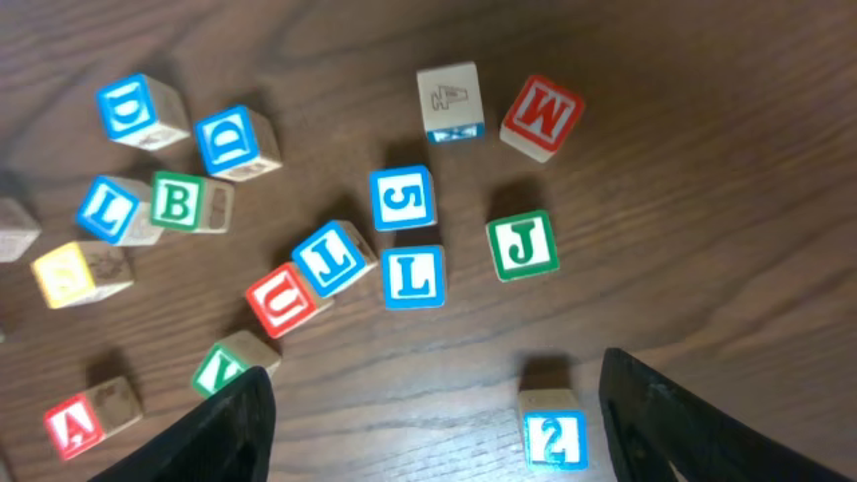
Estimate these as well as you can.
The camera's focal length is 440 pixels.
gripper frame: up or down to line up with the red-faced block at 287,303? Down.
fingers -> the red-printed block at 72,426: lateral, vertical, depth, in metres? Left 0.20 m, down 0.13 m, forward 0.10 m.
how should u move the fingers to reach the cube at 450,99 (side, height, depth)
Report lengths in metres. Right 0.01 m, up 0.04 m, forward 0.15 m.
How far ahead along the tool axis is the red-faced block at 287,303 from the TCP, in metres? 0.12 m.
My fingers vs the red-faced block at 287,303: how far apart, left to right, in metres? Left 0.07 m.
